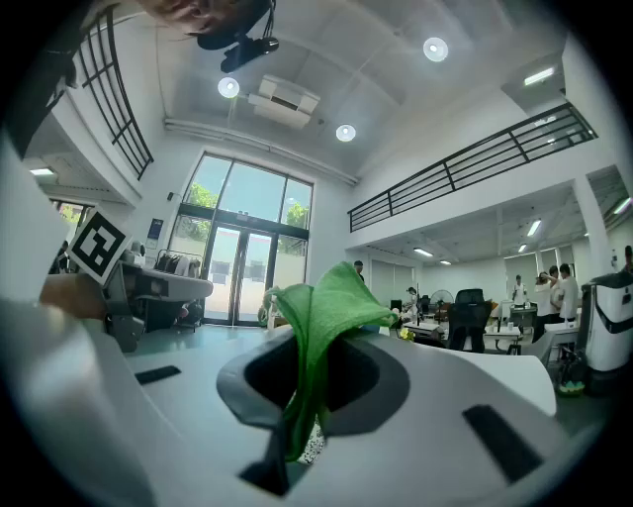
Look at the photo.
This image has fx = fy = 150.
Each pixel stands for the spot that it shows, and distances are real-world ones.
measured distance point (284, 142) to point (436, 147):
398.4 cm.
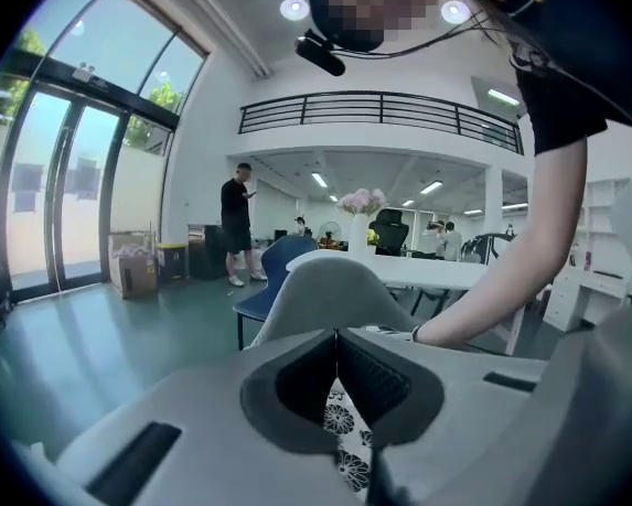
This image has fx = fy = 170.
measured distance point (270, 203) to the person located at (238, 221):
316.1 cm.
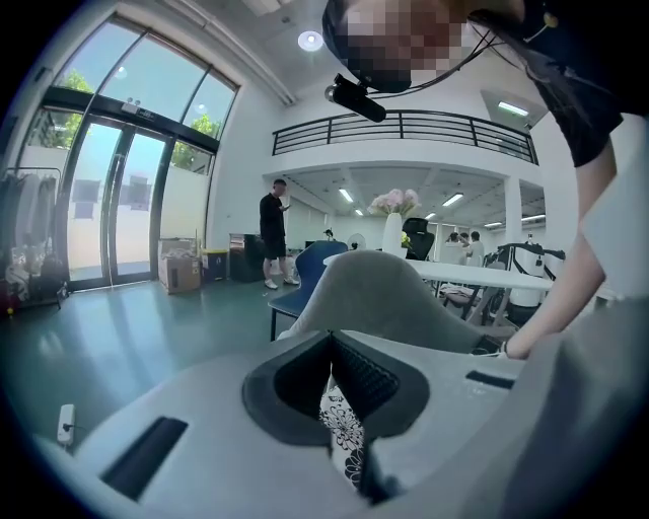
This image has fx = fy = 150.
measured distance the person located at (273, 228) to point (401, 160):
243.3 cm.
